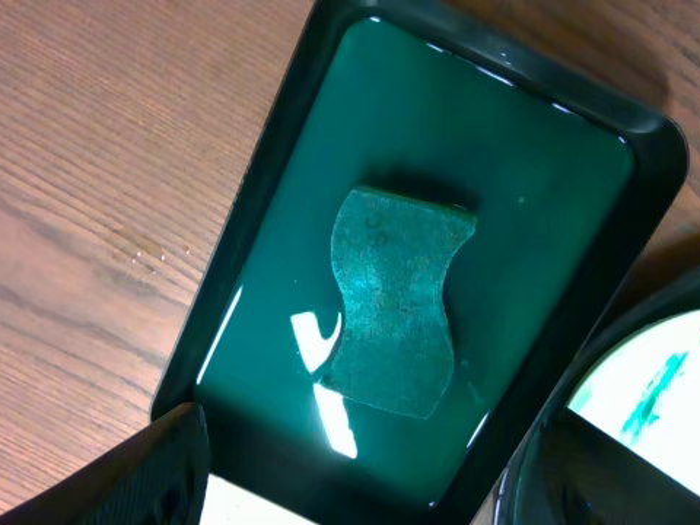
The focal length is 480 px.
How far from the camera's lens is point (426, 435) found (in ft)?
0.96

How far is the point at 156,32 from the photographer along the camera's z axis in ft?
0.88

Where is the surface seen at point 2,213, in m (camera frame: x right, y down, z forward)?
(-0.216, -0.030, 0.303)

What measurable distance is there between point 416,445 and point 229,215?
180mm

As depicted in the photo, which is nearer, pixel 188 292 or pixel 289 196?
pixel 289 196

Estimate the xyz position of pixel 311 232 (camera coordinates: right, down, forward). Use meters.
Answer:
(-0.022, -0.017, 0.277)

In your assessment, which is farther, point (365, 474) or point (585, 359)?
point (365, 474)

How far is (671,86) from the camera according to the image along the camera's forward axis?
23.8 centimetres

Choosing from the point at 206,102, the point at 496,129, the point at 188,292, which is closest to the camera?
the point at 496,129

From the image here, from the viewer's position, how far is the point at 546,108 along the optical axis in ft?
0.81

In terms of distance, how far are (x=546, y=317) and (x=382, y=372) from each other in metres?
0.10

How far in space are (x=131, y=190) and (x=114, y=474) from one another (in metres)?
0.25

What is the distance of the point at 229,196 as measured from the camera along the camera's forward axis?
0.28m

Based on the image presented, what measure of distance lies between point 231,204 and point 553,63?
0.622 feet

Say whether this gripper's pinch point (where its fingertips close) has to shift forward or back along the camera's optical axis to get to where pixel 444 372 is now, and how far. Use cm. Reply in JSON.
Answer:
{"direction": "forward", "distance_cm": 16.1}

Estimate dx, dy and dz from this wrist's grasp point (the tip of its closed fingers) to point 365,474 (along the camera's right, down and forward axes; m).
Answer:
(0.006, 0.102, 0.208)

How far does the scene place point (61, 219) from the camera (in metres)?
0.30

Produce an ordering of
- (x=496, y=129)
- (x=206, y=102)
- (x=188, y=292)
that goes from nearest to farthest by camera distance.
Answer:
(x=496, y=129) < (x=206, y=102) < (x=188, y=292)

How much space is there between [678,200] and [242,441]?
29.1 cm

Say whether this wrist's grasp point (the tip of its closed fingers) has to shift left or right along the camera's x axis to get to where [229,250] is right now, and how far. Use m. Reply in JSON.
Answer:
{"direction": "left", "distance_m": 0.073}

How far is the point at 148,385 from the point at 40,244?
11.1 centimetres

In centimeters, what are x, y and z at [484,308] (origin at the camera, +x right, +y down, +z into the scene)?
(7.9, 2.7, 27.2)

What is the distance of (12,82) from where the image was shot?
0.29 metres

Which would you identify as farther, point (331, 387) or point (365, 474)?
point (365, 474)

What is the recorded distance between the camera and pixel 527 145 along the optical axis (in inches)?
9.91

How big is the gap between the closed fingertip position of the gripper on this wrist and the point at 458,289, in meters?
0.19

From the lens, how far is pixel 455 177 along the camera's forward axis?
10.26 inches
